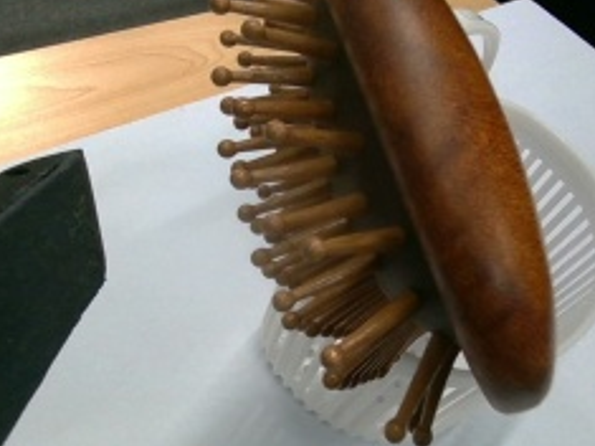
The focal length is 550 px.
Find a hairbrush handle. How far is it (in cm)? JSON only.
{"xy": [413, 59], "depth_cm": 6.3}
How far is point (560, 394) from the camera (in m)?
0.270
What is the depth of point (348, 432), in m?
0.226
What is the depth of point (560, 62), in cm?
48.0
